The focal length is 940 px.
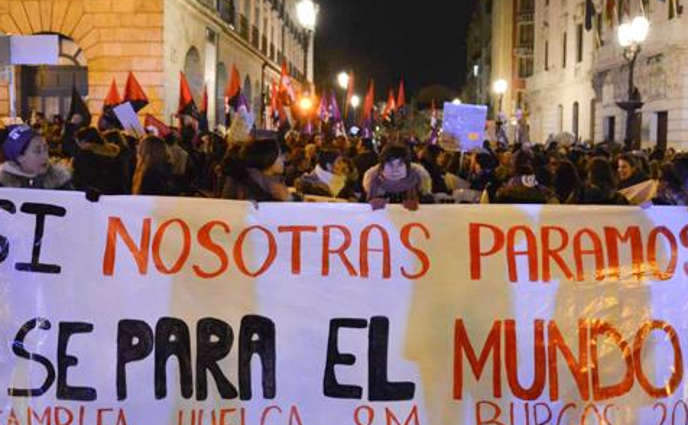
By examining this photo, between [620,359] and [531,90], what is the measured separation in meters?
49.2

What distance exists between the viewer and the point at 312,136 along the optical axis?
1950cm

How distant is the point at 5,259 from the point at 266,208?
1.33m

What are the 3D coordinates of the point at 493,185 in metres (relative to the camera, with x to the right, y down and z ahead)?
(1.61, -0.29, 10.11)

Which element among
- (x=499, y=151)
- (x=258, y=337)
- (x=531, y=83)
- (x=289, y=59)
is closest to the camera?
(x=258, y=337)

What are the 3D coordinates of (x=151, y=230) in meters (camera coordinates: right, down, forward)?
(-0.98, 0.09, 4.83)

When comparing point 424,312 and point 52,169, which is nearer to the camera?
point 424,312

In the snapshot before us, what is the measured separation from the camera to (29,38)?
15479 mm

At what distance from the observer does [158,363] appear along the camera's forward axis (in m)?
4.65

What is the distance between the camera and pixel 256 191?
19.2ft

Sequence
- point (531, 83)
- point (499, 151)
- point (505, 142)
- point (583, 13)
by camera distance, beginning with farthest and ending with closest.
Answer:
1. point (531, 83)
2. point (583, 13)
3. point (505, 142)
4. point (499, 151)

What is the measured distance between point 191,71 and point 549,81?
23111 mm

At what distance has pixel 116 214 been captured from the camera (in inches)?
191

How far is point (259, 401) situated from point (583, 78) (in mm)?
37843

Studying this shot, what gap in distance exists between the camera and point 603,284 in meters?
4.77

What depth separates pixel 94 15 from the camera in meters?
25.0

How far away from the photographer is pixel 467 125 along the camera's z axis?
13149mm

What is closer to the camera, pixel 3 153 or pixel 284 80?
pixel 3 153

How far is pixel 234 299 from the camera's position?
15.4ft

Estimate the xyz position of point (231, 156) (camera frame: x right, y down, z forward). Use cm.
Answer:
(-69, -34, 589)

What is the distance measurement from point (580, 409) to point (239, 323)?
1746mm

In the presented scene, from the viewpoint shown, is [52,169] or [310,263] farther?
[52,169]

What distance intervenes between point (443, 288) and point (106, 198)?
1777 mm
